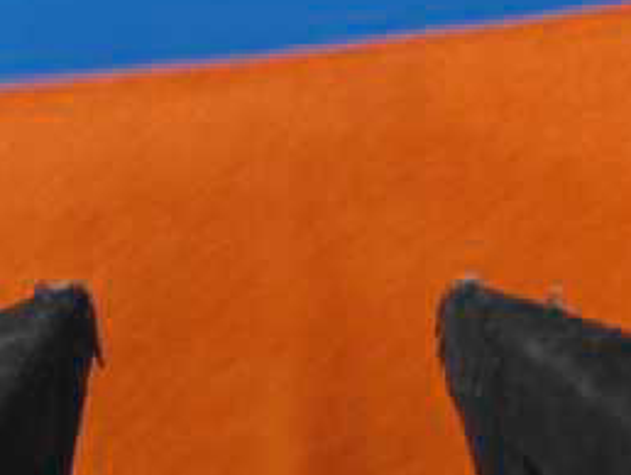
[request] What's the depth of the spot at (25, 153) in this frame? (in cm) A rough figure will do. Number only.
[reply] 38
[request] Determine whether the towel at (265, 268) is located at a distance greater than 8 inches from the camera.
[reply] Yes
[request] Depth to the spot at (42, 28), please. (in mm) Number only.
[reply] 421
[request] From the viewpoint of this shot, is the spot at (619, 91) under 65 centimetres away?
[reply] Yes
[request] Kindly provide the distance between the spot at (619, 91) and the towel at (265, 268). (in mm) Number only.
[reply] 97
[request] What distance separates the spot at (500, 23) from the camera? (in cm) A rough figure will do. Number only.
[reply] 40
